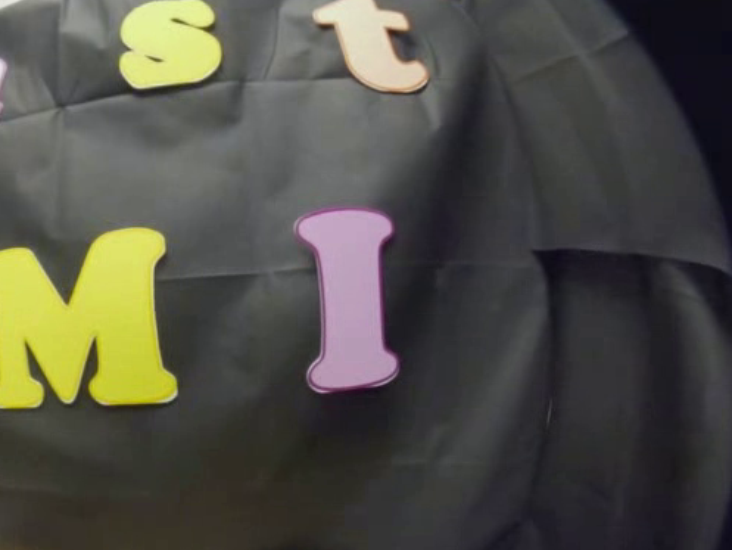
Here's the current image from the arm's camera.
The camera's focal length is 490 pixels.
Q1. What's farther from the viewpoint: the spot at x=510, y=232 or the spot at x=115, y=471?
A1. spot at x=510, y=232

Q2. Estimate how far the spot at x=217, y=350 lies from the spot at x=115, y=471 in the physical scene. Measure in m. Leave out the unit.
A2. 0.292

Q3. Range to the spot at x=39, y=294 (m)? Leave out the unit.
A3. 0.662

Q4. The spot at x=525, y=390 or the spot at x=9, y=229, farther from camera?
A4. spot at x=525, y=390

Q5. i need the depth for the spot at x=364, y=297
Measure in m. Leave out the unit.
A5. 0.782

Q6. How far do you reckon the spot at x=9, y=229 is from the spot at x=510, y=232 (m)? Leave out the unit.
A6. 0.904

